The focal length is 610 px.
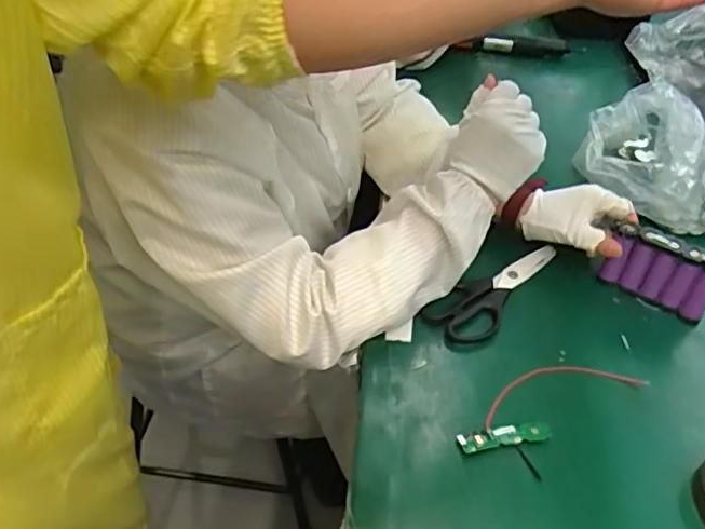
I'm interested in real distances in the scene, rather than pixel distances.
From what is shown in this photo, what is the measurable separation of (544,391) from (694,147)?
352 mm

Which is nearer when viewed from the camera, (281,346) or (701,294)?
(281,346)

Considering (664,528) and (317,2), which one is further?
(664,528)

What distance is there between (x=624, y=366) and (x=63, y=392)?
0.498 meters

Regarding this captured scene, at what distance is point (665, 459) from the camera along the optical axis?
520mm

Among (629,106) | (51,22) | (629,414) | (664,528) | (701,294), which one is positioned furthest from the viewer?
(629,106)

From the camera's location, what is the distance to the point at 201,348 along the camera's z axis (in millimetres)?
788

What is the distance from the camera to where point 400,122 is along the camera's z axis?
0.762 metres

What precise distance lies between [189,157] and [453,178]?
0.275m

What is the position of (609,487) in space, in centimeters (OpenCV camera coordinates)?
(21.0, 18.2, 49.6)

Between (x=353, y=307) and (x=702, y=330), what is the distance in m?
0.371

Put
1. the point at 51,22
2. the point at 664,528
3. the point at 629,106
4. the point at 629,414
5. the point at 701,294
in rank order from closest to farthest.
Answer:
1. the point at 51,22
2. the point at 664,528
3. the point at 629,414
4. the point at 701,294
5. the point at 629,106

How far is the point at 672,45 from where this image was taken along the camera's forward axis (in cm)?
99.1

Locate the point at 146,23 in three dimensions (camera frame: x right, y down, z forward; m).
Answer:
(-0.112, -0.131, 0.330)

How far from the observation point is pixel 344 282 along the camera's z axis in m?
0.574

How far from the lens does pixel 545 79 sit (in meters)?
1.102

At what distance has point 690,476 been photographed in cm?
51.2

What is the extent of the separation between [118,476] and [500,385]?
359mm

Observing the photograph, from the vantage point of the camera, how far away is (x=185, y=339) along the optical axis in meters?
0.782

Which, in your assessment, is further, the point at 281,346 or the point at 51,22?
the point at 281,346

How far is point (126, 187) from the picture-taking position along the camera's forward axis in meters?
0.510

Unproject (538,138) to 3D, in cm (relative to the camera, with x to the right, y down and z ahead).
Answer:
(18.9, -12.8, 61.9)

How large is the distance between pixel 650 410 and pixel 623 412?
2.8 centimetres
